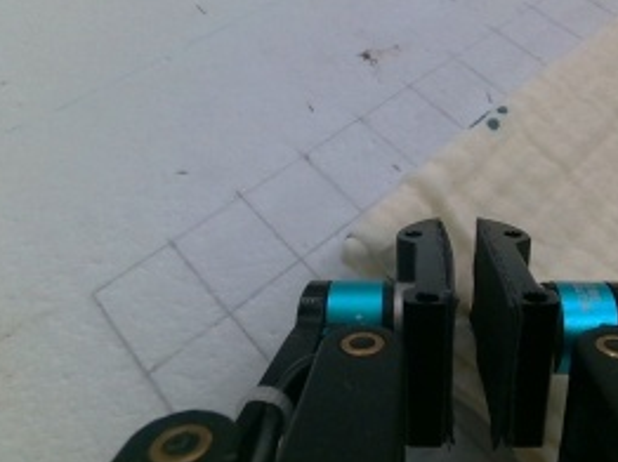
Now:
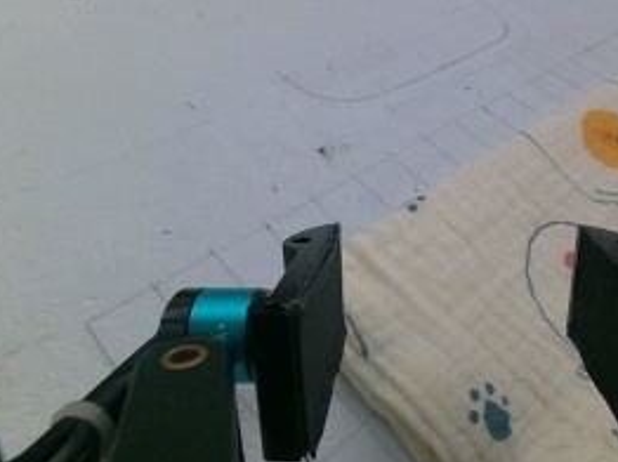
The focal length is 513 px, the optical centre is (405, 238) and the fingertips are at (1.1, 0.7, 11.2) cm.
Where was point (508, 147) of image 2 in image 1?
[610, 34]
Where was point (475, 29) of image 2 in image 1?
out of view
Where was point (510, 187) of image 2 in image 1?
[617, 89]
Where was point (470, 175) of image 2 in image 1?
[564, 76]
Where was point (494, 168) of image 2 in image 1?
[594, 64]
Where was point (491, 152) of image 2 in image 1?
[587, 42]
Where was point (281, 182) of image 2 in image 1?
[319, 99]
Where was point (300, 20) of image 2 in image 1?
out of view
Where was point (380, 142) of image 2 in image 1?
[439, 40]
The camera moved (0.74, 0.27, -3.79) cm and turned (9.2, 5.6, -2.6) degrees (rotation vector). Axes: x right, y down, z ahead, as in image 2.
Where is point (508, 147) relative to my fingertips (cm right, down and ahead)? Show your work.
Match in image 1: (610, 34)
Lens distortion: small
Without the rotation = (610, 34) rotated by (-9.2, -5.6, 2.6) degrees = (552, 137)
Disparity in x = 552 - 508 = 44 px
Pixels from centre = 552 - 405 = 147 px
Depth = (focal length × move right - pixels from centre × move ahead) / disparity = (513 × 0.74 - 147 × (-3.79)) / 44 = (379.62 - (-557.13)) / 44 = 936.75 / 44 = 21.3 cm
Right of the camera = (x - centre x) × depth / focal length = (508 - 405) × 21.3 / 513 = 4.3 cm
Down from the camera = (y - centre y) × depth / focal length = (147 - 238) × 21.3 / 513 = -3.8 cm
Offset = (right, down, depth) - fingertips = (4.3, -3.8, 21.3) - (1.1, 0.7, 11.2) = (3.2, -4.5, 10.1) cm
Is that point where the fingertips would close? no
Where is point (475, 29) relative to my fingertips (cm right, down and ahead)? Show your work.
Match in image 1: out of view, so can't triangulate
Depth ≈ 29.2 cm
Right of the camera = (x - centre x) × depth / focal length = (475 - 405) × 29.2 / 513 = 4.0 cm
Down from the camera = (y - centre y) × depth / focal length = (29 - 238) × 29.2 / 513 = -11.9 cm
Offset = (right, down, depth) - fingertips = (4.0, -11.9, 29.2) - (1.1, 0.7, 11.2) = (2.9, -12.6, 18.0) cm
Is that point where the fingertips would close? no
